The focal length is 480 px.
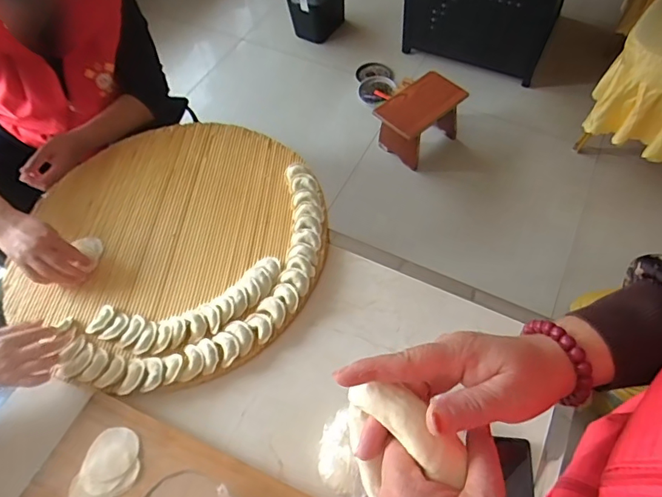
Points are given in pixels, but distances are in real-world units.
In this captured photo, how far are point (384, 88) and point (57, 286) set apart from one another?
1400 mm

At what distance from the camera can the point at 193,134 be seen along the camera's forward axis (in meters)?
1.066

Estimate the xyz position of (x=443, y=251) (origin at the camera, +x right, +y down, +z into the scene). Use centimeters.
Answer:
(38.8, 0.9, 161.2)

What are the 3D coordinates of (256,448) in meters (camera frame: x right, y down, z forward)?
(-0.108, 0.302, 0.751)

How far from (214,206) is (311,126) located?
93.0cm

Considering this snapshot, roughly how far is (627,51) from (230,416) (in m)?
1.546

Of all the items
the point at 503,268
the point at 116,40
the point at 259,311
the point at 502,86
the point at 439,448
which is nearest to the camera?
the point at 439,448

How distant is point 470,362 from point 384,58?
186.8 centimetres

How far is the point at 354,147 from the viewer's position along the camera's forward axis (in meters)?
1.815

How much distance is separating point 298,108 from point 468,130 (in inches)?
24.84

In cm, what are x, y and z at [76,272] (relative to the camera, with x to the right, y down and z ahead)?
(-43.5, 4.0, 88.8)

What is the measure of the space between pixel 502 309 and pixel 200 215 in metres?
0.602

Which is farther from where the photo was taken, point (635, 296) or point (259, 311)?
point (259, 311)

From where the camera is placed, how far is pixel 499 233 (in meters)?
1.614

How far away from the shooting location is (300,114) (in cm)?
179.8

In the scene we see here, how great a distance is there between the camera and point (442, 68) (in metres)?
1.825

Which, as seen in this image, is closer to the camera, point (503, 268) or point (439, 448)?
point (439, 448)

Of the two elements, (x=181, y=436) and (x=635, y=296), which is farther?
(x=181, y=436)

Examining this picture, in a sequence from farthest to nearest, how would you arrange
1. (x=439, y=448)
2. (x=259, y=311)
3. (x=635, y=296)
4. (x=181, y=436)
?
(x=259, y=311) > (x=181, y=436) > (x=635, y=296) > (x=439, y=448)

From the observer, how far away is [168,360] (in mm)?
812

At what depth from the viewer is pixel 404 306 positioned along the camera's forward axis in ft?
2.812

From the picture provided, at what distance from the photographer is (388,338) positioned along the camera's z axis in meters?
0.847

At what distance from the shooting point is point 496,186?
1655mm
